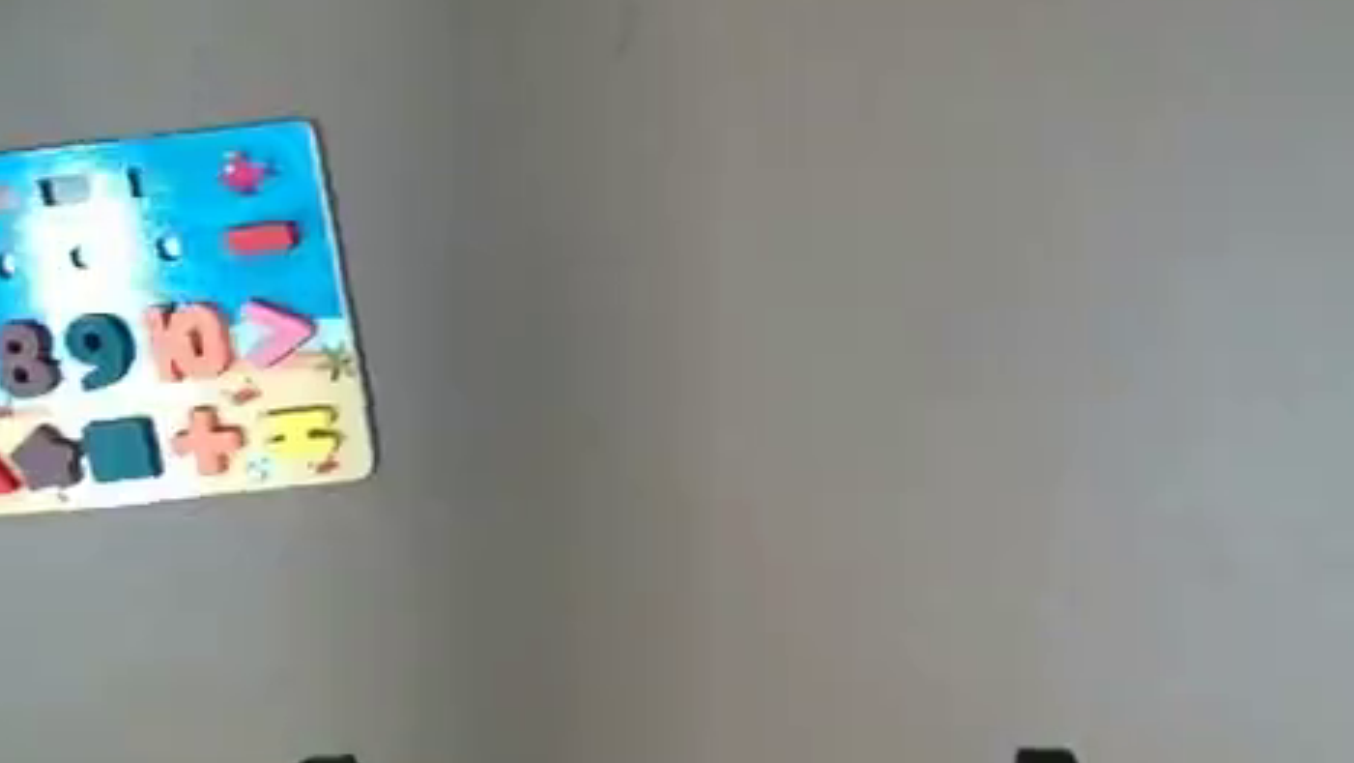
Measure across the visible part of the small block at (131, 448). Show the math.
Actual size ≈ 3.8 cm
Endpoints: (87, 454), (159, 445)
Apparent size = √((159 − 87)² + (454 − 445)²) = 73 px
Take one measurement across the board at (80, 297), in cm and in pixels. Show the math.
Actual size ≈ 17.9 cm
Endpoints: (64, 147), (103, 505)
Apparent size = √((103 − 64)² + (505 − 147)²) = 360 px
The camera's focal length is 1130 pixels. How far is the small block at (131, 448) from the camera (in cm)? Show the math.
Depth = focal length × actual size / apparent size = 1130 × 3.8 / 73 = 58.8 cm
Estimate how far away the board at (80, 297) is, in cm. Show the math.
Depth = focal length × actual size / apparent size = 1130 × 17.9 / 360 = 56.2 cm
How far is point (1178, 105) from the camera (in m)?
0.525
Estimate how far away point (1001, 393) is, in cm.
55.4
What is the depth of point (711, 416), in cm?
55.9
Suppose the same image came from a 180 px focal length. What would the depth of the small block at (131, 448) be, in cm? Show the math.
Depth = focal length × actual size / apparent size = 180 × 3.8 / 73 = 9.4 cm
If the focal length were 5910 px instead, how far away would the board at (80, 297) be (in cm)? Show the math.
Depth = focal length × actual size / apparent size = 5910 × 17.9 / 360 = 293.9 cm
